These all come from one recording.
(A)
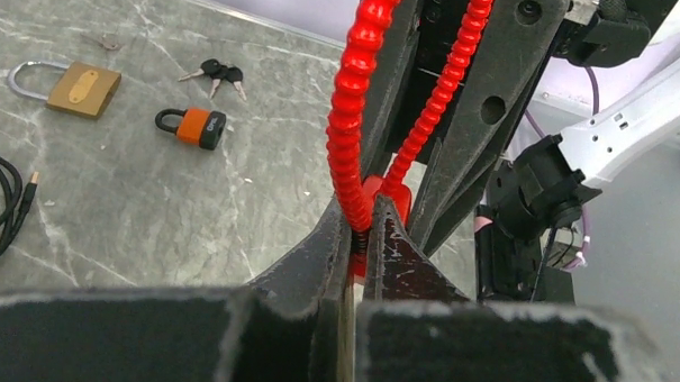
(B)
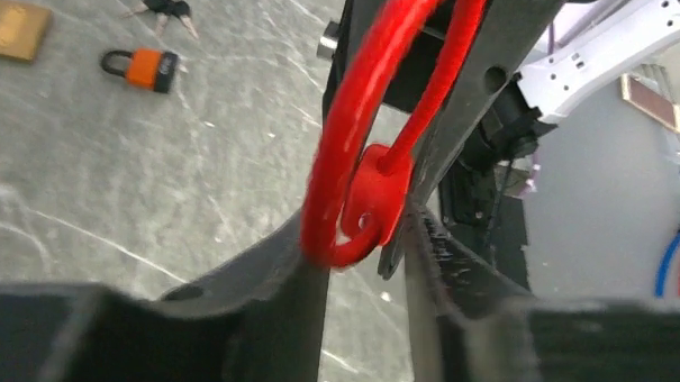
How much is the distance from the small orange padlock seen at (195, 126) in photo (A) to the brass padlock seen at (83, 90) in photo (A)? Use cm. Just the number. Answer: 12.3
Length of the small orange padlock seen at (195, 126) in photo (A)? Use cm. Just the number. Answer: 7.7
